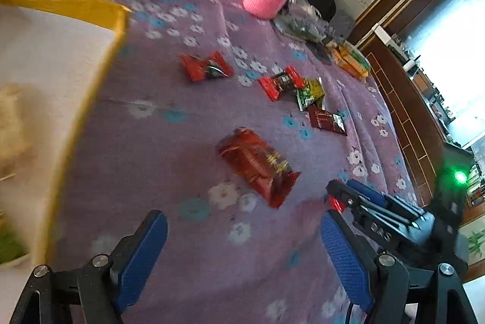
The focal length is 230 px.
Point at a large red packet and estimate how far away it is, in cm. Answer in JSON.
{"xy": [258, 166], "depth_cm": 19.5}
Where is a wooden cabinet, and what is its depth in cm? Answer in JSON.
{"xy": [417, 98], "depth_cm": 88.1}
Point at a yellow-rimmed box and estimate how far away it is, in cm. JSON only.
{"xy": [103, 60], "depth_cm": 14.2}
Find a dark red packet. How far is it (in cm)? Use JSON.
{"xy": [327, 120], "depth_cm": 33.1}
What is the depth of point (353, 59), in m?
0.501
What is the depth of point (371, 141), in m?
0.392
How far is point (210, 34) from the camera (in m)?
0.301
